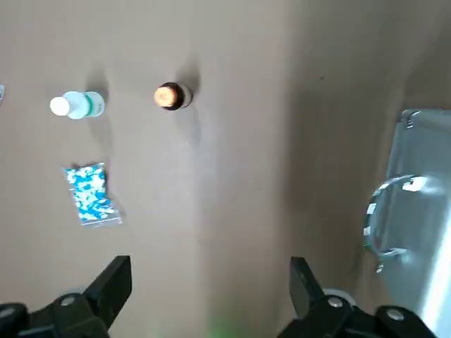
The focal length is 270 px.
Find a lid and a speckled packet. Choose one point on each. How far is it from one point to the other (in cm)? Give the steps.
Lid: at (60, 107), depth ≈ 42.6 cm
Speckled packet: at (97, 211), depth ≈ 57.4 cm
Difference across the image ≈ 18.5 cm
Depth difference = 57.4 - 42.6 = 14.8 cm
Straight-line distance = sqrt(difference across the image^2 + depth difference^2) = sqrt(18.5^2 + 14.8^2) = 23.7 cm
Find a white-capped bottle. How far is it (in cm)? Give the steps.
Location: (75, 105)
Edges: (77, 91), (77, 118)
Apparent span = 118 - 91 = 27 px
Actual span ≈ 4.5 cm
Depth = focal length * actual span / apparent span = 270 * 4.5 / 27 = 45.0 cm
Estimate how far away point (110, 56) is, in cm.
49.3
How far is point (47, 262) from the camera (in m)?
0.63
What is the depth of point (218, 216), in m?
0.56
